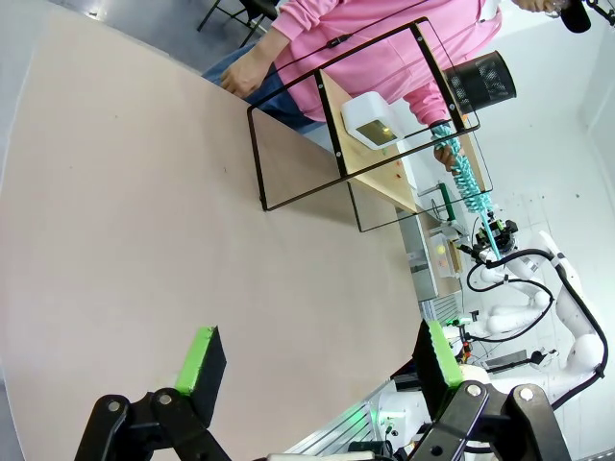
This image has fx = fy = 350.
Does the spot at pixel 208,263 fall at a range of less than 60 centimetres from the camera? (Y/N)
Y
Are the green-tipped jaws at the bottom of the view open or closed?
They are open, with a wide gap between them.
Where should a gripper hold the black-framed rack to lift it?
By its rigid black frame
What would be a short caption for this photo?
Person with a duster beside a small shelf
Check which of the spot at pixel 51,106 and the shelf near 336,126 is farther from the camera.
Seen from the camera, of the spot at pixel 51,106 and the shelf near 336,126 the further one is the shelf near 336,126.
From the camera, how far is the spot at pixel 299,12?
Measured from the camera, the spot at pixel 299,12 is 61.1 centimetres away.
